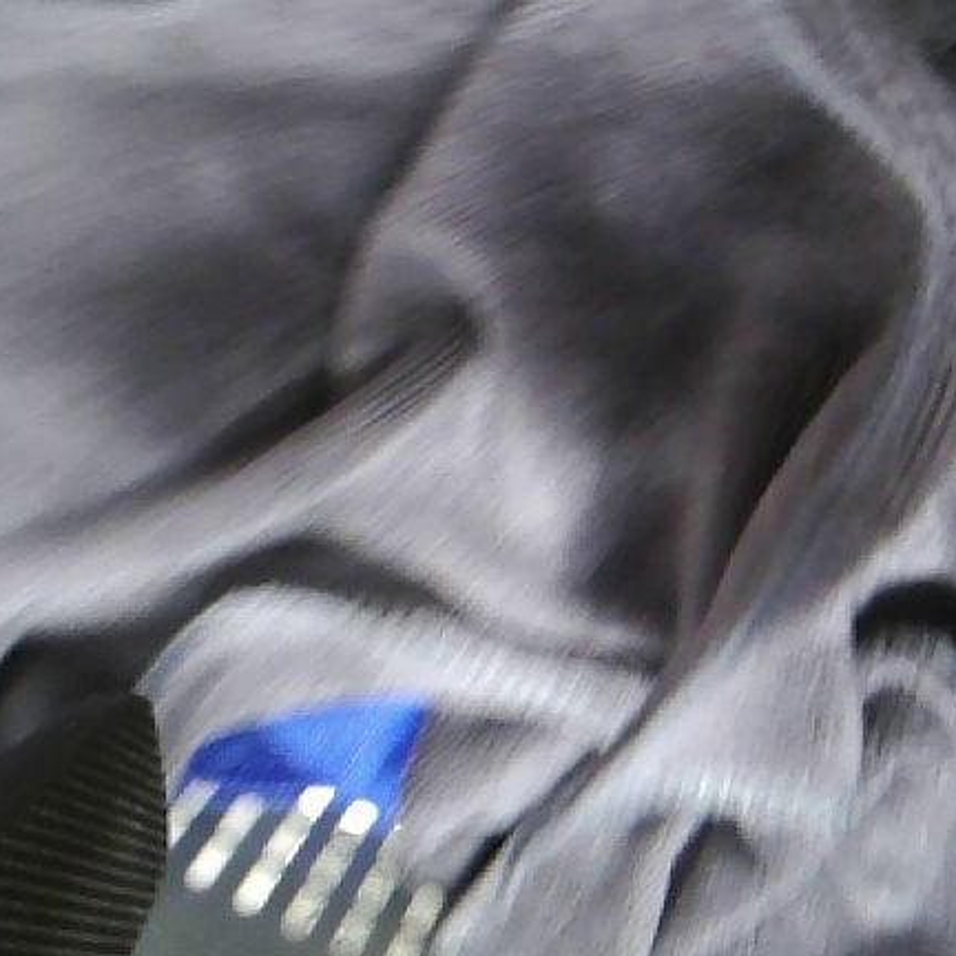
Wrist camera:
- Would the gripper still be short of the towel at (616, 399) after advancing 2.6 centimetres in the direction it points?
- yes
